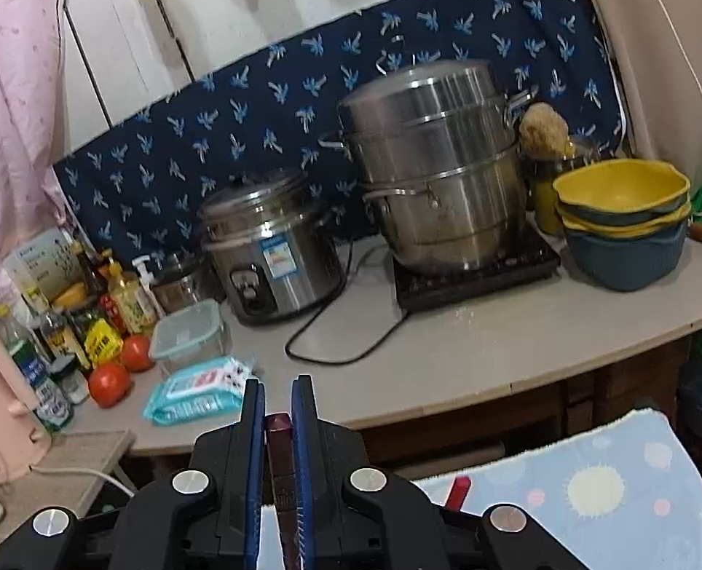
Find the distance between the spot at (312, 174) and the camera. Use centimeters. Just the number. 103.3
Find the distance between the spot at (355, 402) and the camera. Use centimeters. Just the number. 58.8
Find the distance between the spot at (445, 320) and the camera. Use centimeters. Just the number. 70.3
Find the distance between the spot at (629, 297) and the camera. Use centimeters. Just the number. 58.8
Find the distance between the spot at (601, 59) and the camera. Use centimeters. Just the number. 78.3
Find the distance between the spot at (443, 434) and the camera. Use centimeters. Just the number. 69.0
